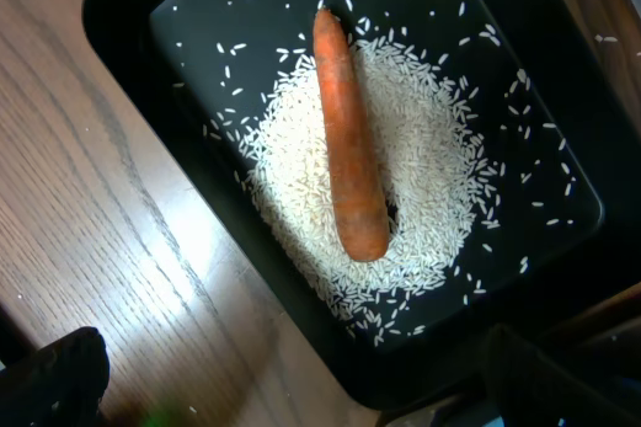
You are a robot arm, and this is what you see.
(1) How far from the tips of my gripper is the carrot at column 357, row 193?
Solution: 124 millimetres
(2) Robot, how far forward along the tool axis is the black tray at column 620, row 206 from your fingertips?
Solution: 121 millimetres
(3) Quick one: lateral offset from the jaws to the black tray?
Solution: 178 millimetres to the right
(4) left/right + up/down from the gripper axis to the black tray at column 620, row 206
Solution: 178 millimetres to the right, 22 millimetres down
